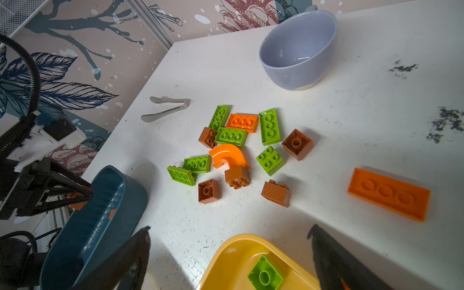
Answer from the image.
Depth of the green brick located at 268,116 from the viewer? Approximately 30.3 cm.
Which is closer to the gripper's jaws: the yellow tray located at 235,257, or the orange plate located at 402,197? The yellow tray.
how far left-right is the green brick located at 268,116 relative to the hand Right by 7.1 cm.
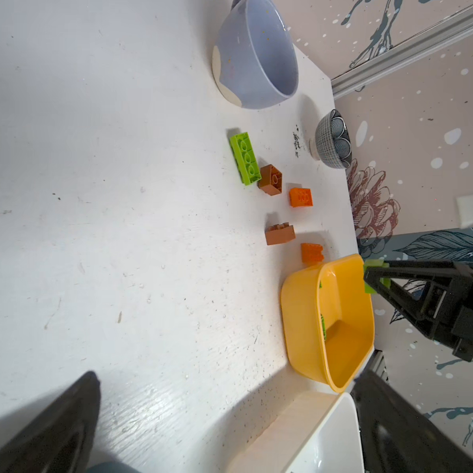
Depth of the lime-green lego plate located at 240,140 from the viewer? Approximately 36.1 cm.
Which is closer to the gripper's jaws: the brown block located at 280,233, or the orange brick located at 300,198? The brown block.
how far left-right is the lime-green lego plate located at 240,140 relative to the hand Right by 2.2 cm.
